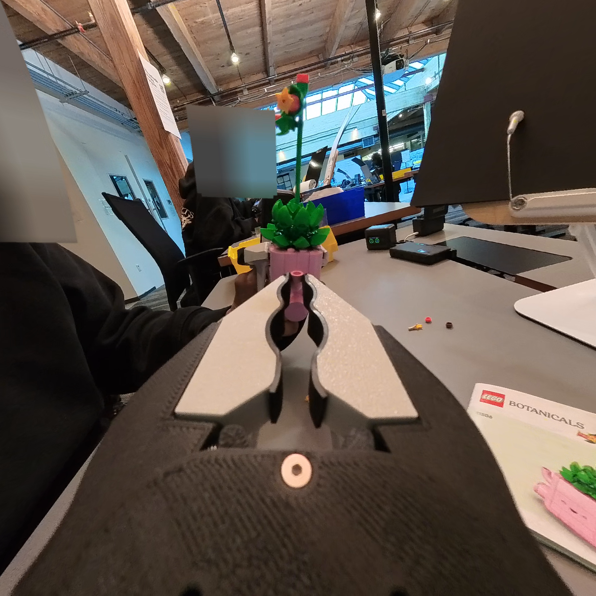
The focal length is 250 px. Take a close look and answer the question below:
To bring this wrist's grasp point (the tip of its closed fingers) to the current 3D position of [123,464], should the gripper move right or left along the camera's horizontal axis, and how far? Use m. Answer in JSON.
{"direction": "left", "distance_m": 0.038}

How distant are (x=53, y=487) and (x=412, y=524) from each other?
36.3 centimetres

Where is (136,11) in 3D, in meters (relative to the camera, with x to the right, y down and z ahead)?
(-1.696, -3.007, 2.620)

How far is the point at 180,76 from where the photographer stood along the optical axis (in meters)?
4.745

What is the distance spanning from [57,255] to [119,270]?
426.4cm

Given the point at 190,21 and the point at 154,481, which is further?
the point at 190,21

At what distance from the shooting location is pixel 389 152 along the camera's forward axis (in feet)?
5.075

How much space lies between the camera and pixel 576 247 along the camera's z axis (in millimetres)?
417

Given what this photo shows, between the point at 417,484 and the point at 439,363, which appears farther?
the point at 439,363

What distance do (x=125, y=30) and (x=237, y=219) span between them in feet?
4.893

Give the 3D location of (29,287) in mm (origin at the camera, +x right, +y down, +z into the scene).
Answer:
(-300, -12, 279)

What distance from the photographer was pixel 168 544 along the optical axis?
0.041m

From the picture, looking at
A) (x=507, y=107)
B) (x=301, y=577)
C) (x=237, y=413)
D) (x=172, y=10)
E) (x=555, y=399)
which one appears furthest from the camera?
(x=172, y=10)

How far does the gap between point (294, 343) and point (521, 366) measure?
0.258 metres

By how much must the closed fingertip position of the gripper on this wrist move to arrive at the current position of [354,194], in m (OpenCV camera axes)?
(0.204, -0.358, 0.744)

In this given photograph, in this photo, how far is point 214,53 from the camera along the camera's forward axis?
14.408 ft

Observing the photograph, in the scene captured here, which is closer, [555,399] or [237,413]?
[237,413]

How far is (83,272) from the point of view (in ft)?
1.167

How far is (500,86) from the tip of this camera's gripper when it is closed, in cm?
29.7

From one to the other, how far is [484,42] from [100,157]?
5448mm

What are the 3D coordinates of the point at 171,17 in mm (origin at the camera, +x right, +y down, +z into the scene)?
(-1534, -3402, 3033)

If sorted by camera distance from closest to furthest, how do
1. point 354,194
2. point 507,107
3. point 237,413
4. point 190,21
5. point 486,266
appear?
point 237,413
point 507,107
point 486,266
point 354,194
point 190,21

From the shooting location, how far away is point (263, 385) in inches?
2.80

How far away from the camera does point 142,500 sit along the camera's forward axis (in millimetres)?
46

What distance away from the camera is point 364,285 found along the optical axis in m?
0.504

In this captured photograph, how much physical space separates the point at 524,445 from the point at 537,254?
1.324 ft

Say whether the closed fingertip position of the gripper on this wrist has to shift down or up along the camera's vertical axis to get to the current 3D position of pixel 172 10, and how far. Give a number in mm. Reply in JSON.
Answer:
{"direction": "up", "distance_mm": 3511}
